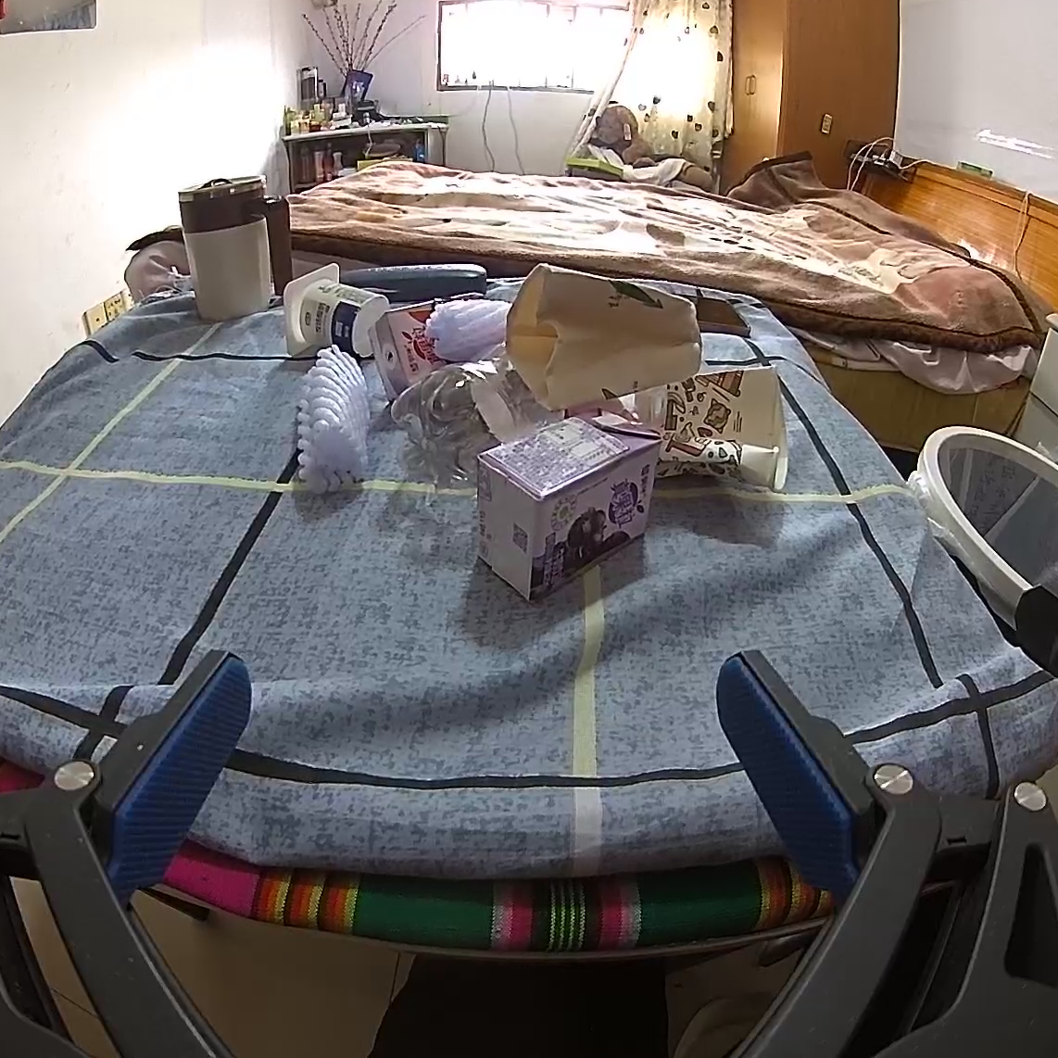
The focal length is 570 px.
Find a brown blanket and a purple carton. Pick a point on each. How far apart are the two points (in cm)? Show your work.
Brown blanket: at (831, 261), depth ≈ 116.2 cm
Purple carton: at (563, 495), depth ≈ 19.8 cm
Gap across the image ≈ 103.8 cm
Depth gap = 116.2 - 19.8 = 96.4 cm
Total distance = sqrt(gap across the image^2 + depth gap^2) = sqrt(103.8^2 + 96.4^2) = 141.7 cm
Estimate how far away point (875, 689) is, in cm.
17.5
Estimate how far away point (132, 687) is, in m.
0.159
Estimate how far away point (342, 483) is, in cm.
27.9
